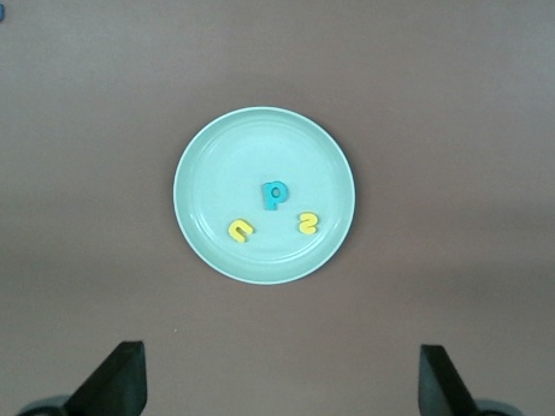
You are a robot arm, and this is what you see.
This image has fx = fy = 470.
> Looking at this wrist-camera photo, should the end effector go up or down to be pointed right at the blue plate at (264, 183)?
up
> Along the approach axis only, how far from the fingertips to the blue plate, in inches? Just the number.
14.5
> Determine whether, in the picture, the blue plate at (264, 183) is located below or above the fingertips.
above
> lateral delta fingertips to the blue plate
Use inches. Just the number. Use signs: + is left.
1.8
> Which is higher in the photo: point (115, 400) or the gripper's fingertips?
the gripper's fingertips
